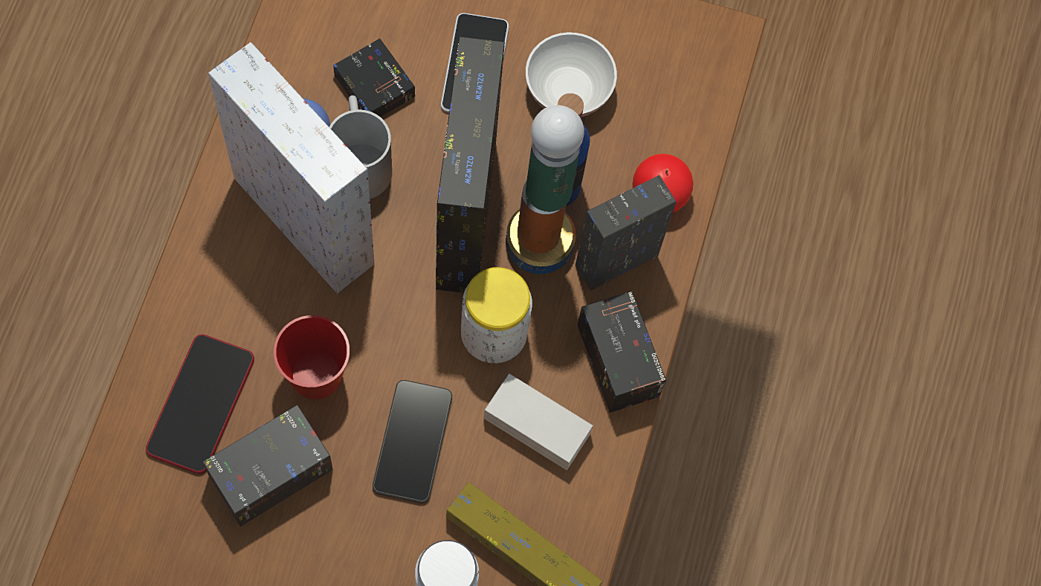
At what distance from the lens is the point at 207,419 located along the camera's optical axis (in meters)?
2.14

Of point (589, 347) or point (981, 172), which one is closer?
point (589, 347)

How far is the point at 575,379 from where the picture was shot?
2188 millimetres

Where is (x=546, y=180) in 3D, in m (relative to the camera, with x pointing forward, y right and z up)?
(1.992, 0.028, 0.124)

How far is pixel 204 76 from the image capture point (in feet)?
10.63

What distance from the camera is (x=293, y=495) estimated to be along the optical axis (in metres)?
2.12

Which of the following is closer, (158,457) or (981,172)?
(158,457)

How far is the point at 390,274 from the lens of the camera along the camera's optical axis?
7.292 feet

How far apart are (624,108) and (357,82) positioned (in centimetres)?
34.1

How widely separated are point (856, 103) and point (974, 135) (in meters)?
0.22

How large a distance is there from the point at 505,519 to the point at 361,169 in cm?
44.3

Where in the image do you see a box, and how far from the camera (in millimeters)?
(375,79), 2279 millimeters

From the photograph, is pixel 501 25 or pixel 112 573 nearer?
pixel 112 573

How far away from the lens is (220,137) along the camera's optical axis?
2274mm

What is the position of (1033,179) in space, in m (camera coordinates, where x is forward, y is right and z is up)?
(3.251, 0.922, 0.204)

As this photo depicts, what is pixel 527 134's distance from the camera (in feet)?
7.54

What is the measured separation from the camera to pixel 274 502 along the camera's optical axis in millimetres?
2104

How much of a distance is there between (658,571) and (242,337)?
1049mm
